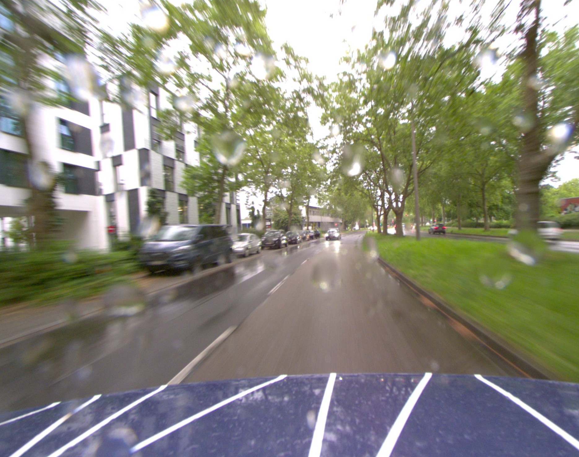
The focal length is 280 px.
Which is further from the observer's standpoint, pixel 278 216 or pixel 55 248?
pixel 278 216

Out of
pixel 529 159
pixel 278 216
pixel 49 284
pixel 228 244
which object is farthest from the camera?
pixel 278 216

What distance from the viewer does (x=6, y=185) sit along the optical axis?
19.1 m

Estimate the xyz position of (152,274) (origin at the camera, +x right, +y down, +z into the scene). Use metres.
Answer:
(-5.17, 1.82, 11.98)

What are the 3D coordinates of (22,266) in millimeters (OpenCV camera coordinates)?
(-6419, 948, 8106)

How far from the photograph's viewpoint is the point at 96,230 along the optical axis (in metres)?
24.2

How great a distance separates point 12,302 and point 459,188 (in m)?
45.3

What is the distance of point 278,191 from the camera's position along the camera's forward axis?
4518 centimetres

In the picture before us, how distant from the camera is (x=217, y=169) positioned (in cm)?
2001

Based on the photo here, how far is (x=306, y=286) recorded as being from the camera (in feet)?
27.5

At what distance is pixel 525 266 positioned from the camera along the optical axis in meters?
5.70

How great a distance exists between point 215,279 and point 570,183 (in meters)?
74.9

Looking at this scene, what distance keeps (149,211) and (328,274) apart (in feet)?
64.5

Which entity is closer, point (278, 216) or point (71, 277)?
point (71, 277)

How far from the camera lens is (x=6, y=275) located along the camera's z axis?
7.96 m

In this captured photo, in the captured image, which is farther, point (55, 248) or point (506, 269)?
point (55, 248)

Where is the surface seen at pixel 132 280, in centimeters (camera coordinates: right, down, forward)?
(-547, 190, 1120)

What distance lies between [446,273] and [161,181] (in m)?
30.9

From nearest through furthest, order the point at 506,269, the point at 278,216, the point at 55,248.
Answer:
1. the point at 506,269
2. the point at 55,248
3. the point at 278,216

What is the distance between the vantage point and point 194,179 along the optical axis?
19.9m

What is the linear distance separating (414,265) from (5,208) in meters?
25.9

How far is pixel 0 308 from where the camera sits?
7.34 metres

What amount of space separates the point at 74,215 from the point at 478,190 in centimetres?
4895
